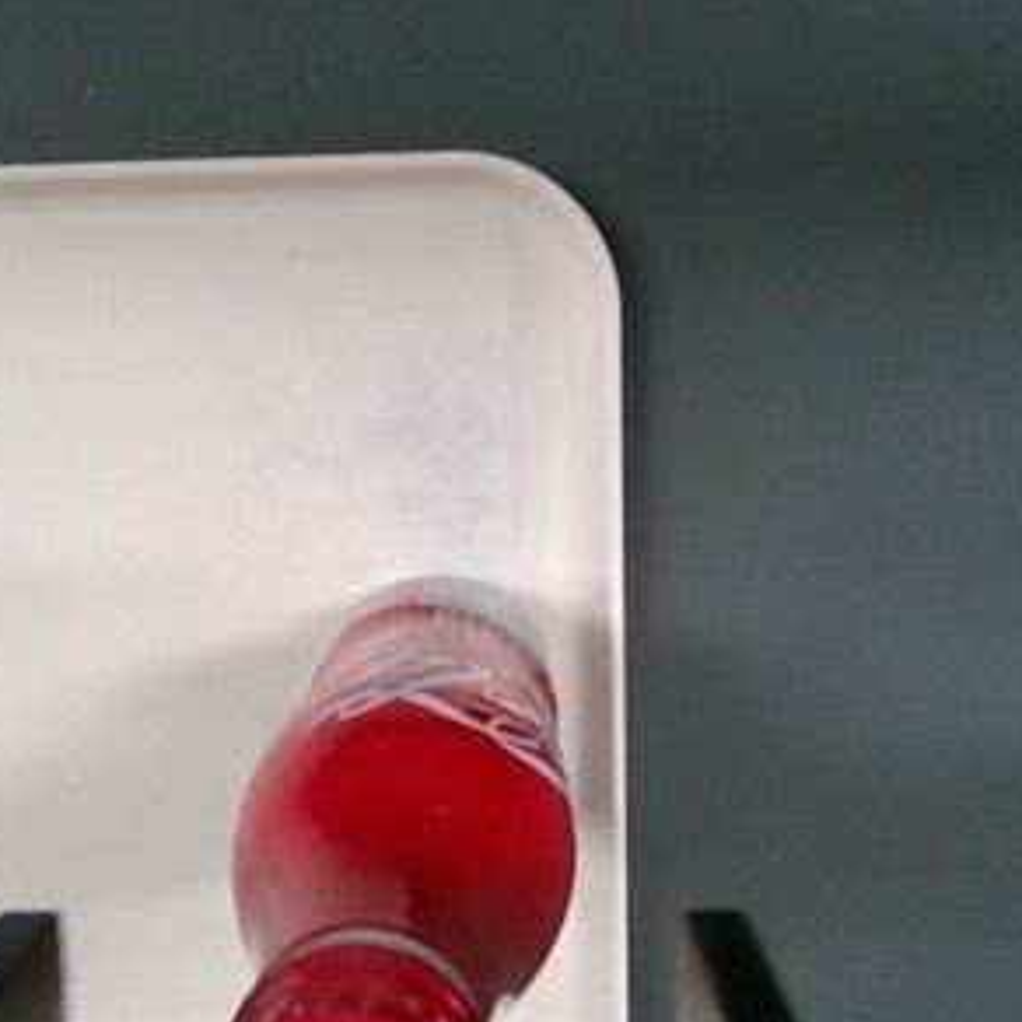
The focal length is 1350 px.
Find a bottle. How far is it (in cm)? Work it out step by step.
Position in the image: (404, 827)
Edges: (239, 911), (552, 943)
Apparent size = √((552 − 239)² + (943 − 911)²) = 315 px
Real size ≈ 4.4 cm
Depth = focal length × real size ÷ apparent size = 1350 × 4.4 ÷ 315 = 18.9 cm
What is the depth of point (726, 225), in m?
0.298
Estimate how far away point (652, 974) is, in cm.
31.6
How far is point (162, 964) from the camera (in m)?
0.315
